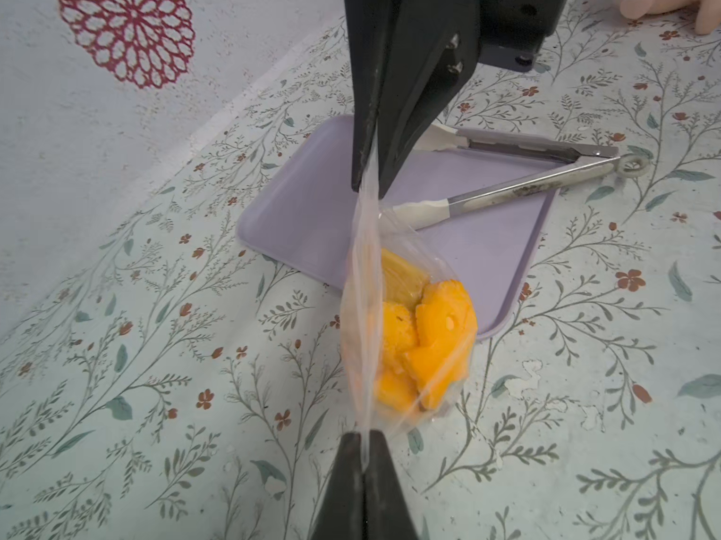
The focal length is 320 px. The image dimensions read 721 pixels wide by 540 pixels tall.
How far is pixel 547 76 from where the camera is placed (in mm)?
361

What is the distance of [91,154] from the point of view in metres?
0.446

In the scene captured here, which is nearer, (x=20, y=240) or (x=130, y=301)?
(x=130, y=301)

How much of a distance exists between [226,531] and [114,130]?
0.497m

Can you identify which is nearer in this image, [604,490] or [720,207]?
[604,490]

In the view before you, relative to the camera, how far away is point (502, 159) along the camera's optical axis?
311mm

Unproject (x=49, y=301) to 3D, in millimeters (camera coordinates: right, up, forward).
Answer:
(-396, -38, 418)

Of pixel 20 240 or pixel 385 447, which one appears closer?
pixel 385 447

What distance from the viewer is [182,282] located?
36.0 cm

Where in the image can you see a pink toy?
(676, 3)

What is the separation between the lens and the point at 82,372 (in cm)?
33.2

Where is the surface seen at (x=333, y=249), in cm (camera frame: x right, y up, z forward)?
(-2.7, 1.9, 31.5)

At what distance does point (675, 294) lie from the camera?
204mm

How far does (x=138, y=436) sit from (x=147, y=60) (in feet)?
1.549

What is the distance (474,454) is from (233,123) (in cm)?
55.6

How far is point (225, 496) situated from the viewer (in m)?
0.225

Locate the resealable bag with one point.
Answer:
[367, 292]

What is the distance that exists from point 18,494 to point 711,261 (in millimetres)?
564

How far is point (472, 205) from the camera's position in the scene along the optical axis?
280 millimetres
